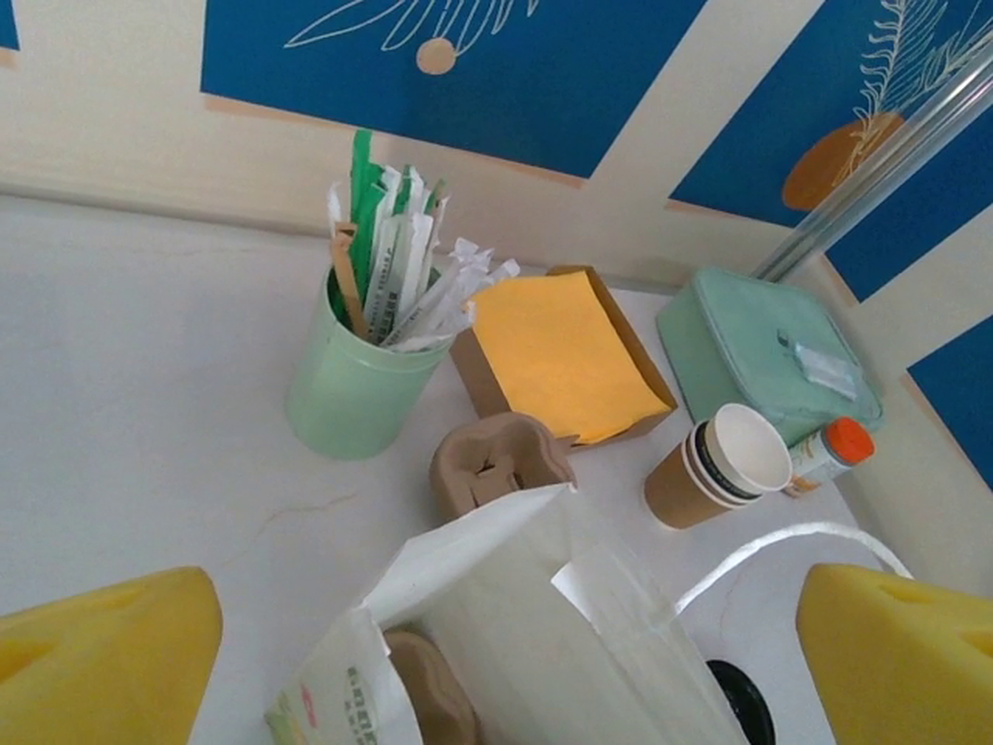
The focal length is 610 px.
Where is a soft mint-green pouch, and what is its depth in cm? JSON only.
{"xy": [768, 349], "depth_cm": 74.7}
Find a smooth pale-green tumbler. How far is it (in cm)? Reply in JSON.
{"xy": [349, 388], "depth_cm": 44.3}
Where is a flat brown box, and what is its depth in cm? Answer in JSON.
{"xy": [567, 354], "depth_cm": 66.2}
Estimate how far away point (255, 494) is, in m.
0.473
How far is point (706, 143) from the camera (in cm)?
72.1
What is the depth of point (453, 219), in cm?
72.1
